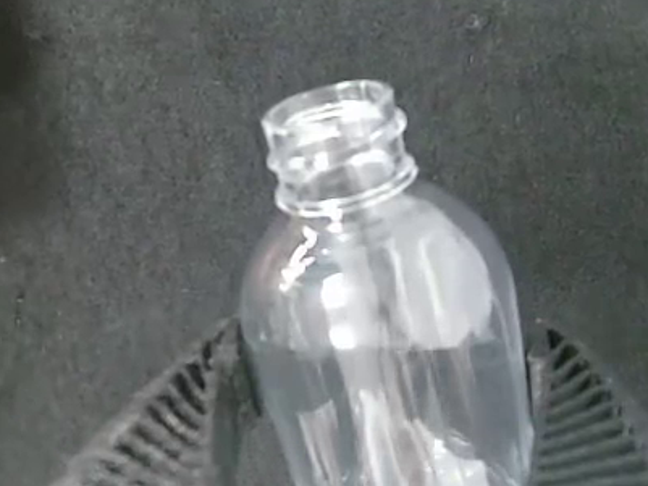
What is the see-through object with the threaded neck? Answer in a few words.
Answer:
A clear plastic bottle
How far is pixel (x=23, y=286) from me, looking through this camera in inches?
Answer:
Pixel (x=23, y=286) lies at roughly 8.7 inches from the camera.
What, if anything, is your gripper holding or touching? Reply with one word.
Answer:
Bottle
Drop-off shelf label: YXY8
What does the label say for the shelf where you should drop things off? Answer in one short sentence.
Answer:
The drop-off shelf label is YXY8.
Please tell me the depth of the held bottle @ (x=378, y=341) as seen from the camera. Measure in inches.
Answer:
From where the picture was taken, the held bottle @ (x=378, y=341) is about 4.5 inches away.
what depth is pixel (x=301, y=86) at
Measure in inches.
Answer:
Pixel (x=301, y=86) lies at roughly 8.7 inches from the camera.
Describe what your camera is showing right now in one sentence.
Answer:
A clear, uncapped plastic bottle sits between two black ribbed gripper fingers, against a dark grey surface.
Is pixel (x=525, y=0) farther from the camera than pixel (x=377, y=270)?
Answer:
yes
